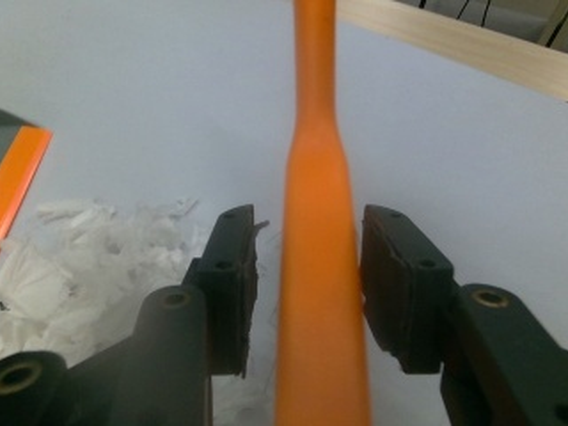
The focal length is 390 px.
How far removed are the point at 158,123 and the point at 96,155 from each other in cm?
4.3

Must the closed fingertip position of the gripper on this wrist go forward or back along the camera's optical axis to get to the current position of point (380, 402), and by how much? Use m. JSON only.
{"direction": "forward", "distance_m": 0.036}

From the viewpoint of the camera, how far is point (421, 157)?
0.741ft

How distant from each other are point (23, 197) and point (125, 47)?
6.13 inches

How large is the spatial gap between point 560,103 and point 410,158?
119 millimetres

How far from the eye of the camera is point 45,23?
0.326 meters

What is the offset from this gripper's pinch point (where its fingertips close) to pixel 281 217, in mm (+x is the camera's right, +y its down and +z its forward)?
(-8, -4, 86)

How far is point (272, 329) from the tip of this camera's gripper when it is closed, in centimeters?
6.7

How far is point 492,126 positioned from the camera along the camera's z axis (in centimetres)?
24.2

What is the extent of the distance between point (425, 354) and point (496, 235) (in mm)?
146

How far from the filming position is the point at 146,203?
0.206 m

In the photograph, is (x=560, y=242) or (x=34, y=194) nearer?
(x=560, y=242)

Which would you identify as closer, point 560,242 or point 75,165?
point 560,242

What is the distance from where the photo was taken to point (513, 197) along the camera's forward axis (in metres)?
0.208

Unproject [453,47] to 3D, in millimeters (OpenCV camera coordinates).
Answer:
(146, -144, 334)

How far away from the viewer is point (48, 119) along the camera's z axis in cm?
25.0

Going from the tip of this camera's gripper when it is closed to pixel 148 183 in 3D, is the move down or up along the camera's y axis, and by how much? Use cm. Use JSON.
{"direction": "up", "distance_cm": 2.3}

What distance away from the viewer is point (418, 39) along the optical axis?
341 millimetres

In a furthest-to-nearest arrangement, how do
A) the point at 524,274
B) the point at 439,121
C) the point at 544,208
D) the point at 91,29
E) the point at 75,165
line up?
the point at 91,29 → the point at 439,121 → the point at 75,165 → the point at 544,208 → the point at 524,274

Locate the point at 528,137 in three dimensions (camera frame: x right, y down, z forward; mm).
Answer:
(148, -46, 236)

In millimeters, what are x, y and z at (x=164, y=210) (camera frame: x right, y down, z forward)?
(-63, -1, 203)

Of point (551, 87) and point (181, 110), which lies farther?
point (551, 87)

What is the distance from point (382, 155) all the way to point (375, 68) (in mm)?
88

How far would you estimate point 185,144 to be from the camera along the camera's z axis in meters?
0.234

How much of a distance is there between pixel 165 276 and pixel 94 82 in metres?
0.176

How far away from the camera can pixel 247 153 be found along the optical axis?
22.8 centimetres

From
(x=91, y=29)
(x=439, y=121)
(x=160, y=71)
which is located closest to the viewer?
(x=439, y=121)
